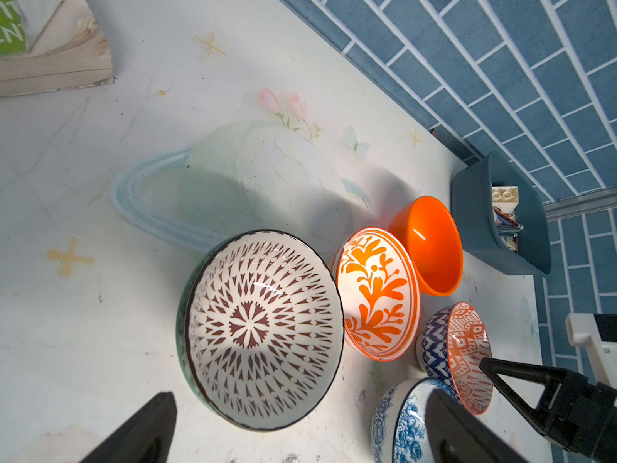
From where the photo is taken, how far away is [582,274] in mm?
590

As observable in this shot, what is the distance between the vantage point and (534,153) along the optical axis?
53.2cm

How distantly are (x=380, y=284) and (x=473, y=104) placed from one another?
1.183ft

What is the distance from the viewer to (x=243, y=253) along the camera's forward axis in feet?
0.595

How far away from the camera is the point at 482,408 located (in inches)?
11.47

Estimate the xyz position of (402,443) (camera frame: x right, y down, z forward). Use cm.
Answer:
(10.1, 21.4, 26.9)

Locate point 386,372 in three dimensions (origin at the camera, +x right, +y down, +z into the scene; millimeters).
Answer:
(92, 158, 303)

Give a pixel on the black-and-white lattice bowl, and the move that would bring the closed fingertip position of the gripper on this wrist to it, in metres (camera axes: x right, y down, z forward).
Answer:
(263, 328), offset (-0.033, 0.018, 0.113)

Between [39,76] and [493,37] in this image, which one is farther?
[493,37]

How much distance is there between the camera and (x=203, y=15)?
0.264 metres

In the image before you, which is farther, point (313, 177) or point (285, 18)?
point (285, 18)

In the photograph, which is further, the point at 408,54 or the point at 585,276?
the point at 585,276

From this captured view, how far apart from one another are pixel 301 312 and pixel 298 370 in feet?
0.137

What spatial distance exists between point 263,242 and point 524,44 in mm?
435

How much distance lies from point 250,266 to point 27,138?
0.541ft

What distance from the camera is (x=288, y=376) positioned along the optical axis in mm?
187

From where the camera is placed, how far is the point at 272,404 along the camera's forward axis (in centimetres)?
16.2

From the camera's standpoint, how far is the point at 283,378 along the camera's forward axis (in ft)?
0.613
